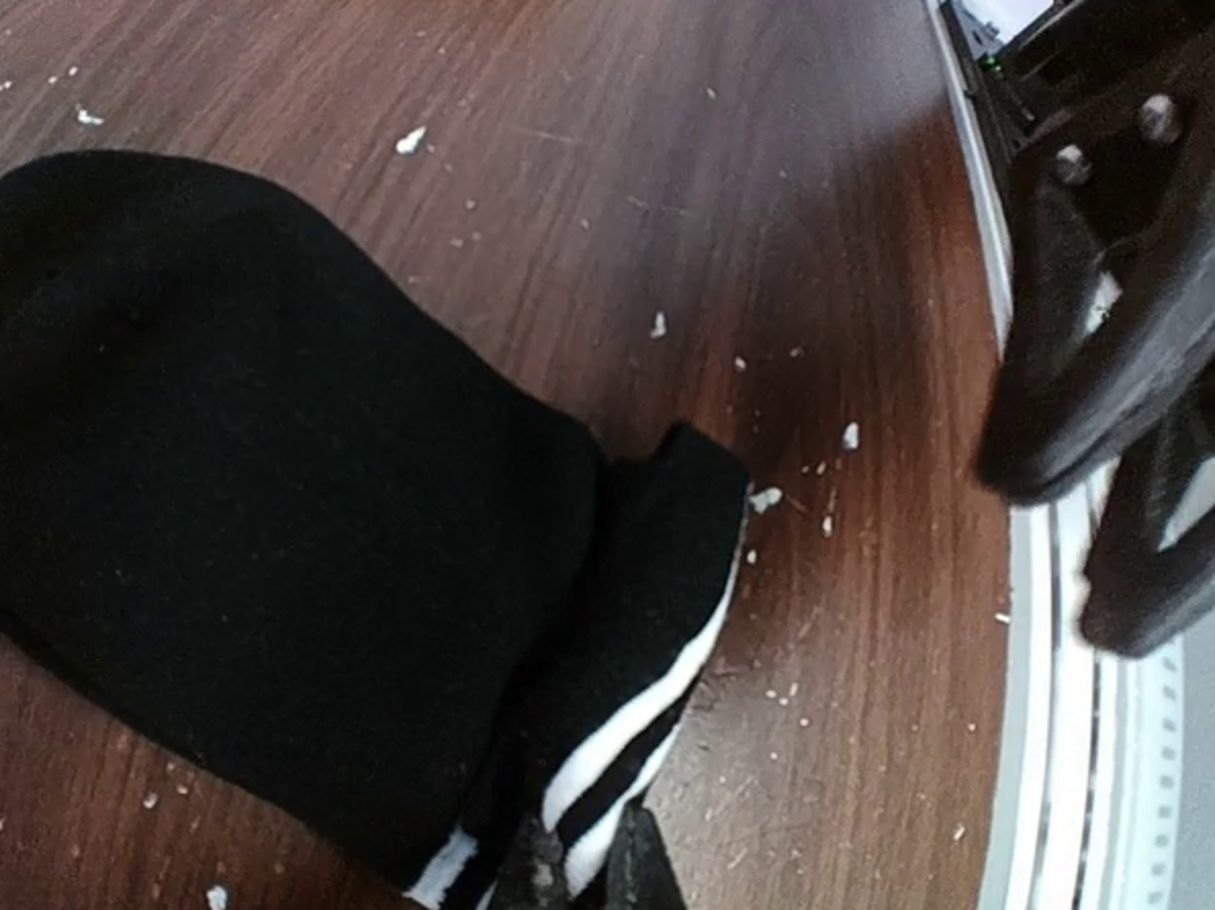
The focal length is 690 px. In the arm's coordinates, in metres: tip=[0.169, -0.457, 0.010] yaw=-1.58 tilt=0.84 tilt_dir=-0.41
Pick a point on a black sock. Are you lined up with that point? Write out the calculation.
Black sock: at (234, 508)
Spot straight below the gripper: (585, 837)
Offset right in the image ≈ -0.053 m
Offset up in the image ≈ 0.045 m
Image right, in the arm's axes = (cos(yaw), sin(yaw)) = (cos(-1.58), sin(-1.58)) = (-0.009, -1.000)
Image up, in the arm's axes = (-sin(yaw), cos(yaw)) = (1.000, -0.009)
Move = offset right × image right + offset up × image up = -0.053 × (-0.009, -1.000) + 0.045 × (1.000, -0.009) = (0.045, 0.053) m
New position = tip + move = (0.169, -0.457) + (0.045, 0.053) = (0.214, -0.404) m
Length of the move = √(0.045² + 0.053²) = 0.070 m
Lined up (within 0.02 m)? 0.070 ≥ 0.02, so no
